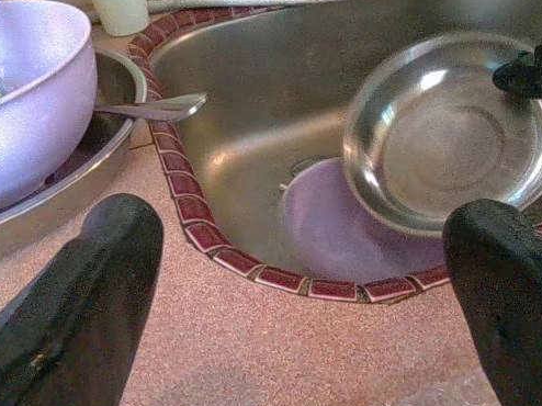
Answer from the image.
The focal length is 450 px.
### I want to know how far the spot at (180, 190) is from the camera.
Somewhere near 21.4 cm.

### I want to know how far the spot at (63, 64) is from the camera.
Somewhere near 17.3 cm.

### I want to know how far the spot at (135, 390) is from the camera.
Somewhere near 13.9 cm.

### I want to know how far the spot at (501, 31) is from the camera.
Somewhere near 46.7 cm.

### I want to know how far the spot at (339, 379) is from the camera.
Somewhere near 13.8 cm.

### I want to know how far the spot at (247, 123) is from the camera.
Somewhere near 45.5 cm.

